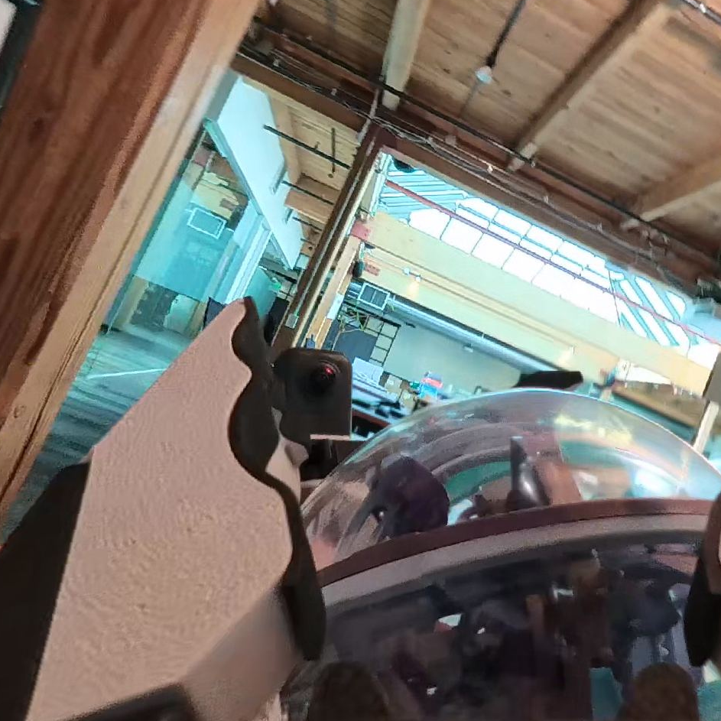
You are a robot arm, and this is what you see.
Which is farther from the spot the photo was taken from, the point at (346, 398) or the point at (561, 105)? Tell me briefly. The point at (561, 105), by depth.
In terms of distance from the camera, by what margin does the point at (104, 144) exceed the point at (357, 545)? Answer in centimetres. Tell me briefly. The point at (104, 144) is farther by 69.1 cm.
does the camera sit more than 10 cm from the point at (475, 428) Yes.
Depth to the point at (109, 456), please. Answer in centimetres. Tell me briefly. Maybe 9.5 cm.
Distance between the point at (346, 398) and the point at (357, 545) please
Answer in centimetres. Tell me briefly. 20.9 cm
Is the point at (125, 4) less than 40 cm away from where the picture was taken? No.
